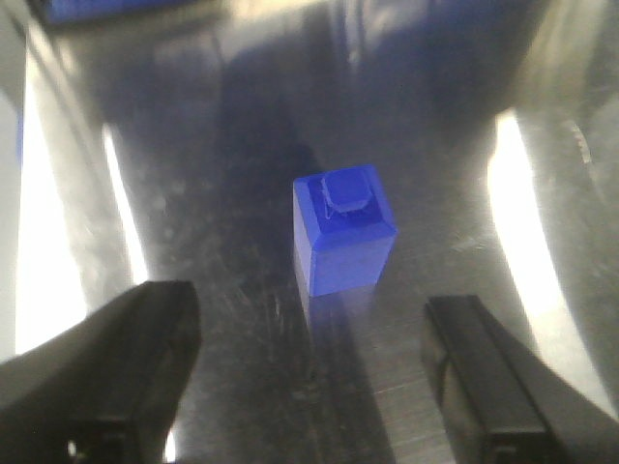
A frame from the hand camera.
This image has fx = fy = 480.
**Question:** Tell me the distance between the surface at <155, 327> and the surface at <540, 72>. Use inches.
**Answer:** 16.0

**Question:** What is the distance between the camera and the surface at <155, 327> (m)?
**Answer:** 0.098

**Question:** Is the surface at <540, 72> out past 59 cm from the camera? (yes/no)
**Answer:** No

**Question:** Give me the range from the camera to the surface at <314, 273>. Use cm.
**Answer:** 26.0

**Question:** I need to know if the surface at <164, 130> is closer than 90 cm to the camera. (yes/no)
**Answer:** Yes

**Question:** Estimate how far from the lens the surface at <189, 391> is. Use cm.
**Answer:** 26.4

